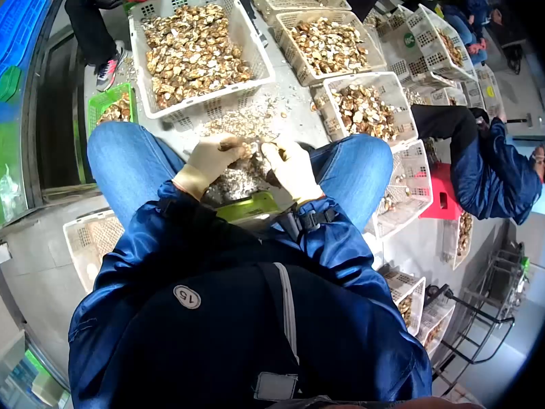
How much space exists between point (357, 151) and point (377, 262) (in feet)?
2.812

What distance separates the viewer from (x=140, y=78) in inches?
15.40

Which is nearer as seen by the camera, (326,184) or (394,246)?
(326,184)

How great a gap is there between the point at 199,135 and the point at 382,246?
1.044 metres

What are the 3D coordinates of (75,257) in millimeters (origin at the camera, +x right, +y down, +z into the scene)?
(-789, 232, 547)

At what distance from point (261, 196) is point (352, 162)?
0.413 meters

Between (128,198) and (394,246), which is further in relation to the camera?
(394,246)

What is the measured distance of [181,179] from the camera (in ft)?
1.028

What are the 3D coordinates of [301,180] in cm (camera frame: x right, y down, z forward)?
(5.3, -4.4, 38.4)

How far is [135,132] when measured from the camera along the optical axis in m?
0.326

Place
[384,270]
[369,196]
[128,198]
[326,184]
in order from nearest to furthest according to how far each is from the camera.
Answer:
[128,198]
[369,196]
[326,184]
[384,270]

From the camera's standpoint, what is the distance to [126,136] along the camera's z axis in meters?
0.305

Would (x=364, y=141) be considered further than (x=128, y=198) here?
Yes

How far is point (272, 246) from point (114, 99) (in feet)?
2.787

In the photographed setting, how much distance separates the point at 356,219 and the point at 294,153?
7.23 inches

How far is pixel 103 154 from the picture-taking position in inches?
10.87

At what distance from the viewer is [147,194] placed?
1.091 ft

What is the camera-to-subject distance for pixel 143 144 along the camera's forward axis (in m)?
0.335

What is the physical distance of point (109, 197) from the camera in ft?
1.007

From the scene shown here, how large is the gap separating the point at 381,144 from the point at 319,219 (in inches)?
8.18

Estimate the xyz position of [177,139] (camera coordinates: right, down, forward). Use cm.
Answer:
(-35.1, -24.5, 70.2)

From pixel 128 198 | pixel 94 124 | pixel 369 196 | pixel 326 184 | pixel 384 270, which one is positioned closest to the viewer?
pixel 128 198

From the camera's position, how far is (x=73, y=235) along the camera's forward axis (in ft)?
1.859
